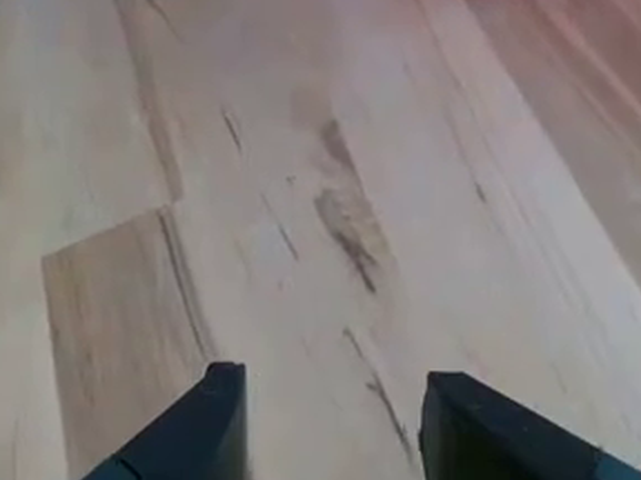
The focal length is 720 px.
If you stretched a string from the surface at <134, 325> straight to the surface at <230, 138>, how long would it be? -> 5.7 cm
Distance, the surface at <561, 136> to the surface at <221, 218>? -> 8.4 cm
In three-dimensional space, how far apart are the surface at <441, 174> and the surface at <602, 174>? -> 3.5 cm
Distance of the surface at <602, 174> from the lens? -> 16.6 cm
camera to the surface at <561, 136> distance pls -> 17.4 cm
